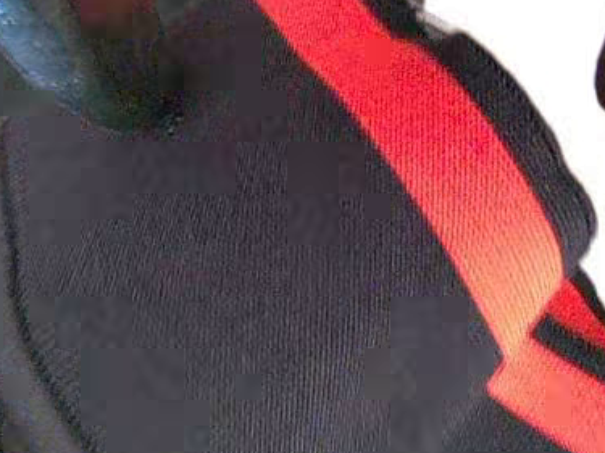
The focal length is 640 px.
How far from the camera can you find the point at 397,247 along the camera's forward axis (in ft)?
0.295

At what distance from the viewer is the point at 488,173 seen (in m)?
0.088

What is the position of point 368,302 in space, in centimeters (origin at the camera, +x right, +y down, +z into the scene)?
(0.9, 1.0, 9.0)

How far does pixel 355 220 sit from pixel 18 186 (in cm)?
5.4

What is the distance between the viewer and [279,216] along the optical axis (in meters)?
0.093

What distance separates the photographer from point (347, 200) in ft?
0.300

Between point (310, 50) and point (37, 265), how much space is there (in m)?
0.052

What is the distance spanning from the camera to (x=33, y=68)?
0.074 metres

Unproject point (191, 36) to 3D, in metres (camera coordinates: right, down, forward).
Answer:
(-0.018, -0.032, 0.106)

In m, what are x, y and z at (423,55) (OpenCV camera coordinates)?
(0.018, -0.025, 0.092)

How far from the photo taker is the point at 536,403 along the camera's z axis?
10.8cm

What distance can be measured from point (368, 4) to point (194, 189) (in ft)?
0.128

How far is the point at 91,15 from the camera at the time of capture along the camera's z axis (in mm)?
69

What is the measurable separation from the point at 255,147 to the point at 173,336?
29 millimetres

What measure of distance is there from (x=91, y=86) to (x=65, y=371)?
41 millimetres

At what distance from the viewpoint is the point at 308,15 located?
0.101 metres

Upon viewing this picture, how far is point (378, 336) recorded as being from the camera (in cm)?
9.1

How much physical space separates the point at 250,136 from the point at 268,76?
0.035 feet
